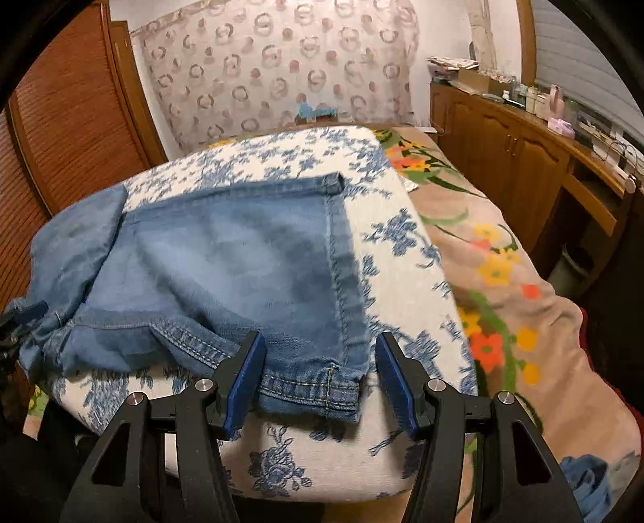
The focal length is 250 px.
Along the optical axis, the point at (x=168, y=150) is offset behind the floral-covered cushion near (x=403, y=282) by 170 centimeters.
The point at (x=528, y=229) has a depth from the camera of 91 centimeters.
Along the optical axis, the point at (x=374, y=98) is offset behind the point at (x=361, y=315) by 150 centimeters.
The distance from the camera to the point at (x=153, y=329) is 12 centimeters.
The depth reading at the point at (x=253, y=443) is 10 centimeters.
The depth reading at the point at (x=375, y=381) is 12 centimeters.
